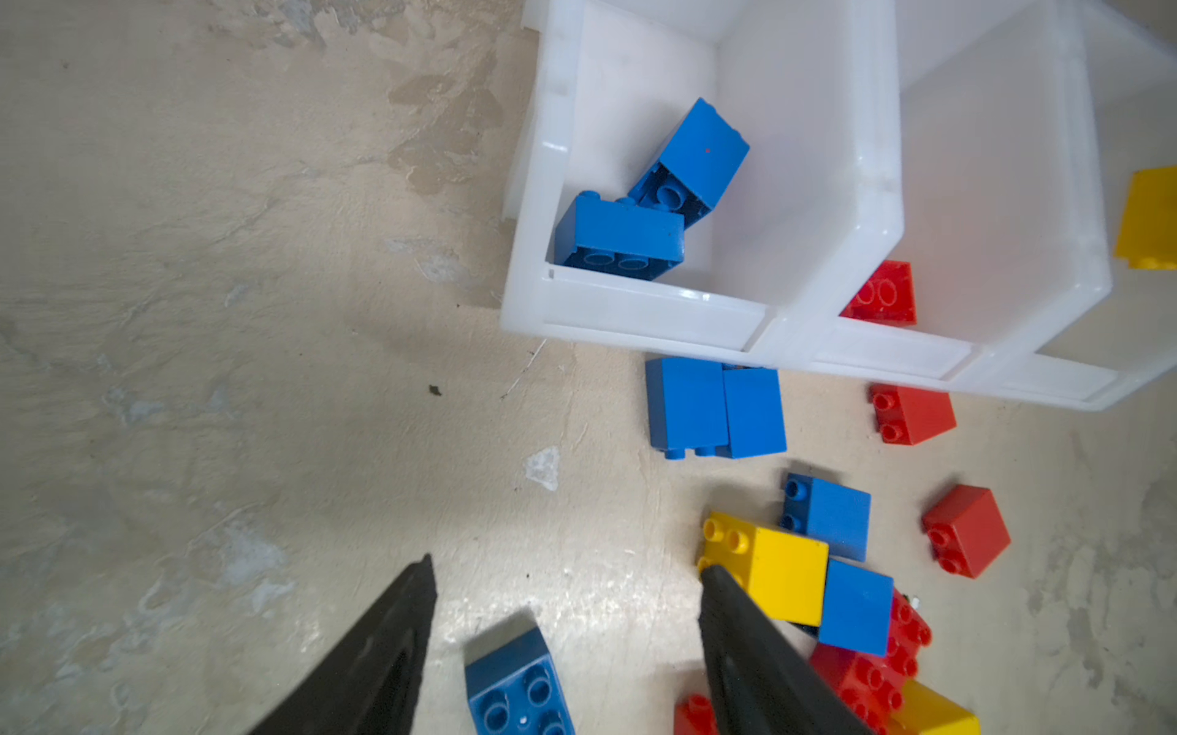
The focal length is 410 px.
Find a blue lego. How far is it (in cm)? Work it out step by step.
Pixel: (512, 685)
Opposite edges: (470, 707), (557, 680)
Span in the image = sqrt((557 - 470)^2 + (707 - 680)^2) = 91 px
Physical span: about 3.1 cm
Distance from the camera = focal length * physical span / span in the image = 410 * 3.1 / 91 = 14.0 cm
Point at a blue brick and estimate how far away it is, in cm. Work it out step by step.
Pixel: (827, 511)
Opposite edges: (784, 505), (868, 528)
Span in the image = sqrt((868 - 784)^2 + (528 - 505)^2) = 87 px
Physical span: about 4.2 cm
Distance from the camera = focal length * physical span / span in the image = 410 * 4.2 / 87 = 19.8 cm
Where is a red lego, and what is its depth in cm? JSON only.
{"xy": [966, 531], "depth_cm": 22.5}
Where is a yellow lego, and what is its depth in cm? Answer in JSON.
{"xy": [774, 562], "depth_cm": 17.0}
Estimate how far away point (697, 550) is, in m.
0.19
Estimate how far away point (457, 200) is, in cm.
18.1
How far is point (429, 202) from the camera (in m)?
0.18
